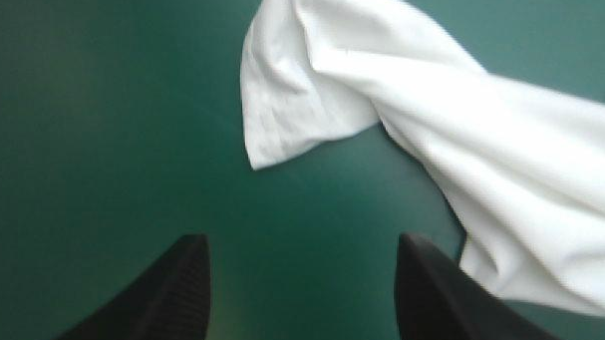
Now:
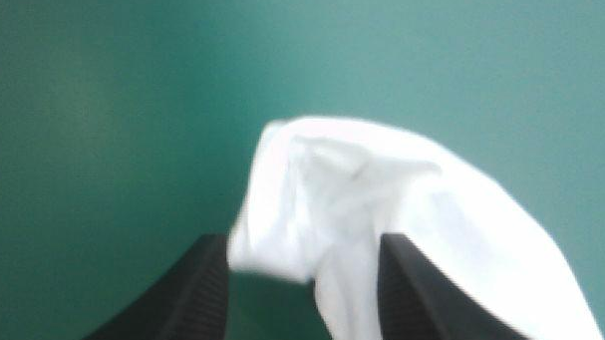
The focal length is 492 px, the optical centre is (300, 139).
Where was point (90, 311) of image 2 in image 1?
[119, 113]
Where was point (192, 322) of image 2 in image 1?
on the gripper
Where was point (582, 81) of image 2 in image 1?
out of view
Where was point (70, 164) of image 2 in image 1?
[94, 30]
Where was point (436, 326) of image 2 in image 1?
on the gripper
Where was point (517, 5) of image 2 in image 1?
out of view
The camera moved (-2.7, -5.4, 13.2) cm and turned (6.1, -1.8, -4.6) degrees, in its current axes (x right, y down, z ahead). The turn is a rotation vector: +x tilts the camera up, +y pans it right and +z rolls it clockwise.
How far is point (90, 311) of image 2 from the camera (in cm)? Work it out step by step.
In image 1: (119, 113)
Lens distortion: small
Without the rotation = (119, 113) rotated by (-6.1, 1.8, 4.6) degrees = (137, 152)
Shift in y = 152 - 311 = -159 px
Pixels from centre = 152 - 139 = 13 px
Depth = (focal length × move down - pixels from centre × move ahead) / shift = (492 × (-5.4) - 13 × 13.2) / (-159) = (-2656.8 - 171.6) / (-159) = -2828.4 / (-159) = 17.8 cm
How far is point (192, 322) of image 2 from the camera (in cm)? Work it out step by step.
In image 1: it moves with the camera, so can't triangulate
Depth by eye ≈ 8.8 cm
